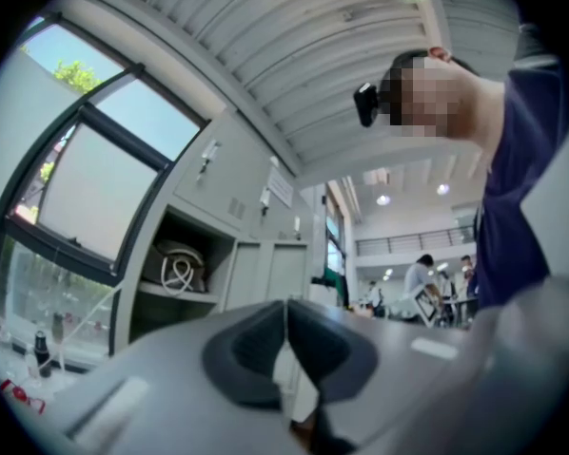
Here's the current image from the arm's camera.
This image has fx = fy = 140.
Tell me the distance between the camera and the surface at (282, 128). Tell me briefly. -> Estimated at 1.51 m.
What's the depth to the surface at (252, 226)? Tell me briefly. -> Maybe 0.54 m.
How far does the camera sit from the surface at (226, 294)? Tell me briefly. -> 0.39 m.
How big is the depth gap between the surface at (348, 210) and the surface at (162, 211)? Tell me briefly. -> 5.44 m farther.
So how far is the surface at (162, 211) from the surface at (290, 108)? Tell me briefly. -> 1.62 m
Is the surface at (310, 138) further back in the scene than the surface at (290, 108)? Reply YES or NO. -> YES
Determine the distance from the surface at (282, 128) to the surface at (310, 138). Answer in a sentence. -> I get 0.36 m.
